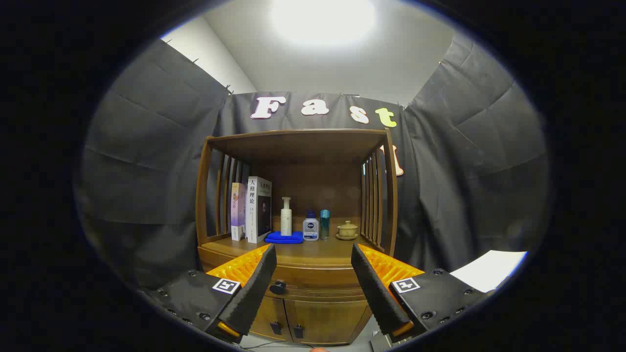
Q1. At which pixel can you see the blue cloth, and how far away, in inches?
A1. column 284, row 238, 21.0 inches

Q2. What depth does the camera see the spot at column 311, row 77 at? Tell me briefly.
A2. The range from the camera to the spot at column 311, row 77 is 81.6 inches.

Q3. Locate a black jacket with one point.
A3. I don't see a black jacket.

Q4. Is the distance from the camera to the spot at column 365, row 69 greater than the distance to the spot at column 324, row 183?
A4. yes

